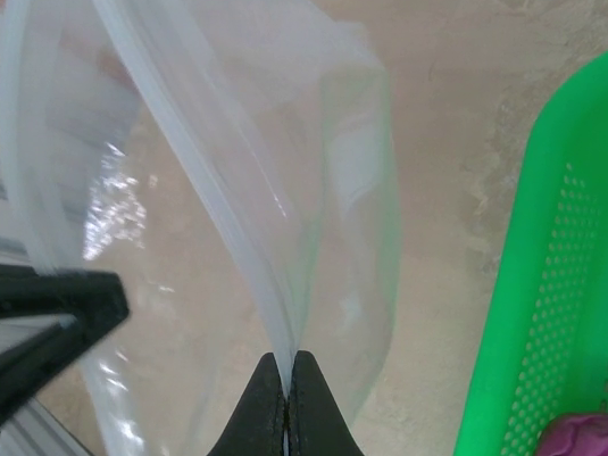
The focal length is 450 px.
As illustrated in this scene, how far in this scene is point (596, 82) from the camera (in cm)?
22.7

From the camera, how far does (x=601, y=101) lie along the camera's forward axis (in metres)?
0.227

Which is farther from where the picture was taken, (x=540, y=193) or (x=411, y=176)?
(x=411, y=176)

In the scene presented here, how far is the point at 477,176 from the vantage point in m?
0.342

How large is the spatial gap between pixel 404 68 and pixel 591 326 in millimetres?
253

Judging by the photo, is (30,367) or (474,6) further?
(474,6)

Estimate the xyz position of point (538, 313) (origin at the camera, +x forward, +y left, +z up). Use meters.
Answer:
(0.226, -0.115, -0.042)

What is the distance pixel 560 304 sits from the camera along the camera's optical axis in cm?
24.8

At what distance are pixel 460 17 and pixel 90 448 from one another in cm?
58.2

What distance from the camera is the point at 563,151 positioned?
0.749 ft

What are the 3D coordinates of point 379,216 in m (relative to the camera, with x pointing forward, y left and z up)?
(0.371, -0.061, 0.009)

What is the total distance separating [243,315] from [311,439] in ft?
1.197

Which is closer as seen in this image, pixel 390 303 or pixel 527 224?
pixel 527 224

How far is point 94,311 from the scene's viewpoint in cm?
14.0

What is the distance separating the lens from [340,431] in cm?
6.6

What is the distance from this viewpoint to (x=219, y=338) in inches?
16.69

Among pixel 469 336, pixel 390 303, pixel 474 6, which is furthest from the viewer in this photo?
pixel 474 6

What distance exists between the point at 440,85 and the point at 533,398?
25.2 cm

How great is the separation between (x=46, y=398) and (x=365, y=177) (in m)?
0.508

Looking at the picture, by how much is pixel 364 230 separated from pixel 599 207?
0.159m

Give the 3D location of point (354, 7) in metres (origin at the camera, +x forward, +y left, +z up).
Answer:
(0.457, -0.051, 0.225)

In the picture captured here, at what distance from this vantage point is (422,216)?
14.06 inches

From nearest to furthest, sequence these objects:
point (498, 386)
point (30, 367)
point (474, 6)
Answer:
point (30, 367) → point (498, 386) → point (474, 6)
